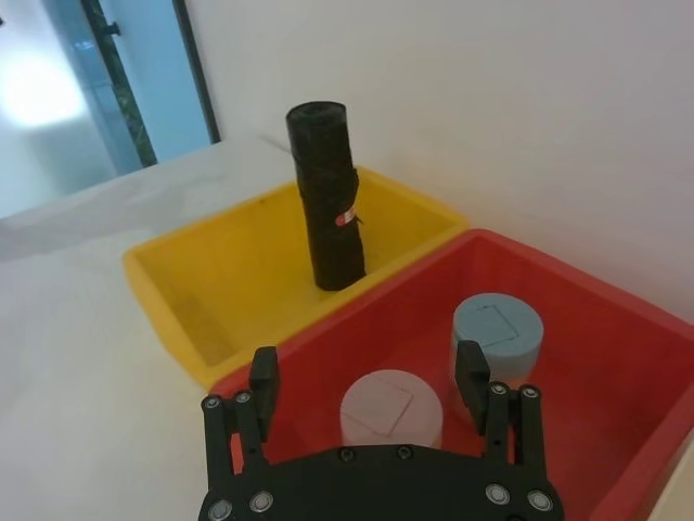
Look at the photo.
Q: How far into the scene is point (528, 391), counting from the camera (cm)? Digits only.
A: 14.4
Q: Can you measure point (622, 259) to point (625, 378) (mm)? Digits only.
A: 81
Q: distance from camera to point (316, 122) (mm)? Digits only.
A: 278
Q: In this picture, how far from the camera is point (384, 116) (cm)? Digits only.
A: 41.5
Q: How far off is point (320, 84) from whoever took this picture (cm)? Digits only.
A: 48.3
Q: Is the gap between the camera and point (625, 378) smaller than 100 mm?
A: nope
